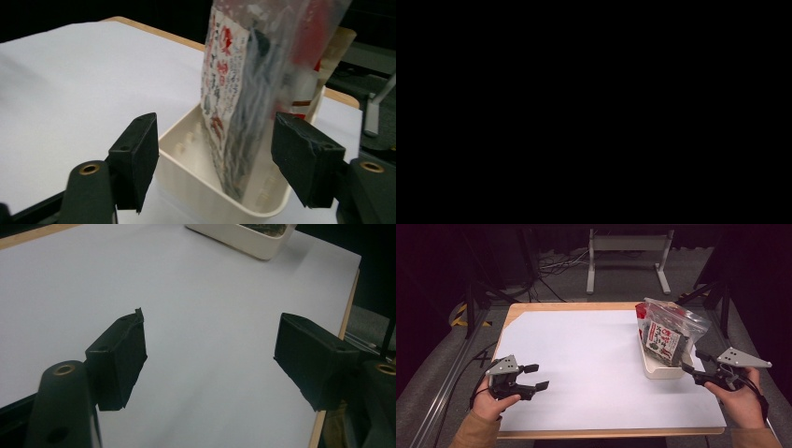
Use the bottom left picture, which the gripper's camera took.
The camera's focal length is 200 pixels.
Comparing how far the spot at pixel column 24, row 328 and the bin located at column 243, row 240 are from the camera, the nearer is the spot at pixel column 24, row 328.
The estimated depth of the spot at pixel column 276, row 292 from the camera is 34.7 centimeters.
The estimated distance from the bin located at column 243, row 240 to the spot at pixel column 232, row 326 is 21.0 centimeters.
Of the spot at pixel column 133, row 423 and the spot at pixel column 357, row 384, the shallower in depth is the spot at pixel column 357, row 384.
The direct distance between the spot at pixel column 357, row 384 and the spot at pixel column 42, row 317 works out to 31.2 centimeters.
